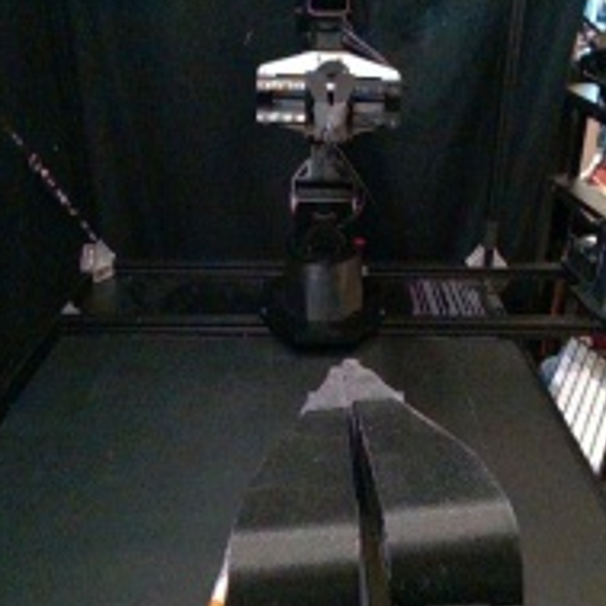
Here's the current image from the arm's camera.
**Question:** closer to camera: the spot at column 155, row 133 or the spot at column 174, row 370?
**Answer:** The spot at column 174, row 370

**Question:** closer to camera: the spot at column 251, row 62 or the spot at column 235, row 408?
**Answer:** The spot at column 235, row 408

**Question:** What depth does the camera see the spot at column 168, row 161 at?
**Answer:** 37.5 in

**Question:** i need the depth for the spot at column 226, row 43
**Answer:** 34.7 in

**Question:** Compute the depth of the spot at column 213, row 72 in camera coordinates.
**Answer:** 35.4 in

